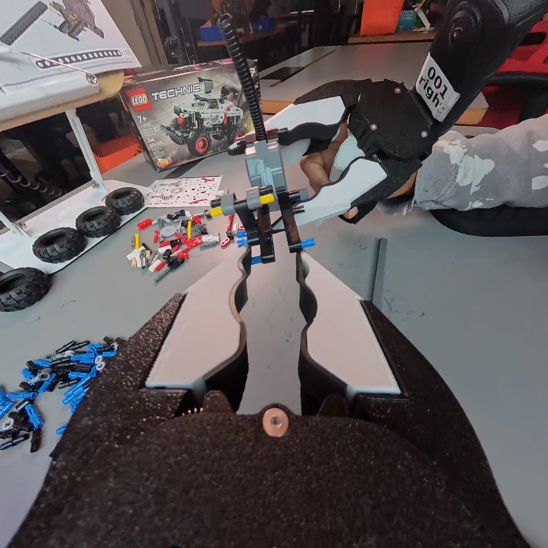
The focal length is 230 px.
A string stretched from the spot at [223, 225] to the spot at [44, 100] would measure 0.239 m.
From the camera's viewpoint, the farther of the spot at [149, 180] and the spot at [213, 358] is the spot at [149, 180].
A string stretched from the spot at [149, 180] to the spot at [24, 183] would measure 1.357 m.
